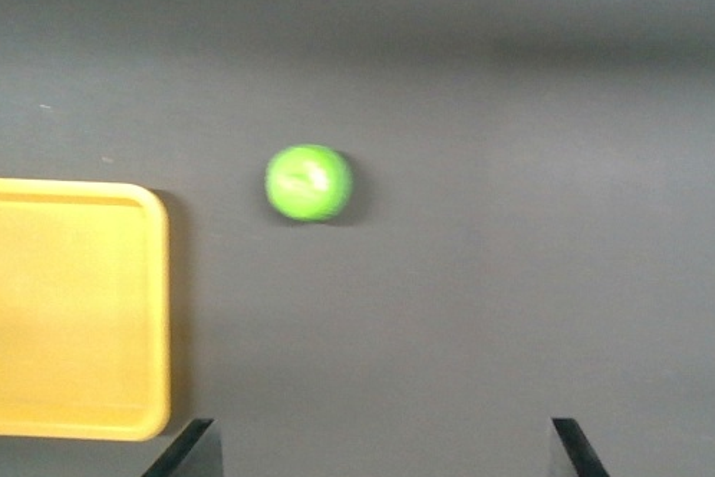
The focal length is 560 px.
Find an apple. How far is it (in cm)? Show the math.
Position in the image: (309, 183)
Opposite edges: (309, 144), (309, 221)
Size in pixels = 221 - 144 = 77 px
True size ≈ 7.2 cm
Depth = focal length * true size / size in pixels = 560 * 7.2 / 77 = 52.4 cm
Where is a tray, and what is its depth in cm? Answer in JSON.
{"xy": [49, 312], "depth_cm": 57.9}
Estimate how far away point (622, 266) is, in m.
0.58
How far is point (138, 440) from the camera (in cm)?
56.7
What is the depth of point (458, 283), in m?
0.58
